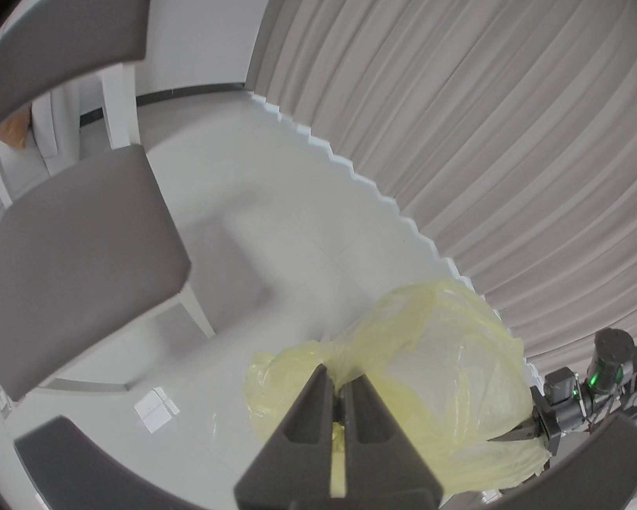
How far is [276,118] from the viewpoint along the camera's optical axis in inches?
57.87

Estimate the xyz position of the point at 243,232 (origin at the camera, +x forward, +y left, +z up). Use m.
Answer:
(0.803, 0.308, 0.090)

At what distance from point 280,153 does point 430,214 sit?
1021mm

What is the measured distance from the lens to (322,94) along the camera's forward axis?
1.194 meters

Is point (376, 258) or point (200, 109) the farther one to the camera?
point (200, 109)

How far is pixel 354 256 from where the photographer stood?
95.0 centimetres

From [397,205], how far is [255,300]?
3.595 ft

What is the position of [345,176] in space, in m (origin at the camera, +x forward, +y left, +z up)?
(1.311, -0.179, 0.530)

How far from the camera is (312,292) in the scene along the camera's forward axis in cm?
77.6

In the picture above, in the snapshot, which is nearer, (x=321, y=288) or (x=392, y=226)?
(x=321, y=288)

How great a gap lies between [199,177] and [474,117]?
1.398 m

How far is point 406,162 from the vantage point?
1.078 meters

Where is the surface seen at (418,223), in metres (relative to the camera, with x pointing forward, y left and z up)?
(1.249, -0.661, 0.213)

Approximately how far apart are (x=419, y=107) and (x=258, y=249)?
1131mm

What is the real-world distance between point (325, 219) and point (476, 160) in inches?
34.84

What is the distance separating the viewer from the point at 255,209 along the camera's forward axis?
88.9 cm

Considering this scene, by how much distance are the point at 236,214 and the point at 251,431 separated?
0.796 metres

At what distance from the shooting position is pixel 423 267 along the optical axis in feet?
3.624

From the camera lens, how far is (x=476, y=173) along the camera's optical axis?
0.842 metres

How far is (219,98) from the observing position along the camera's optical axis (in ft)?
4.534

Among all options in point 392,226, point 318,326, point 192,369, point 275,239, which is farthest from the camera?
point 392,226

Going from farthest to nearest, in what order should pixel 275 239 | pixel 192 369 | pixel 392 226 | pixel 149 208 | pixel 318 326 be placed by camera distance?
pixel 392 226
pixel 275 239
pixel 318 326
pixel 192 369
pixel 149 208

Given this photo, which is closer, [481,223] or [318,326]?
[318,326]
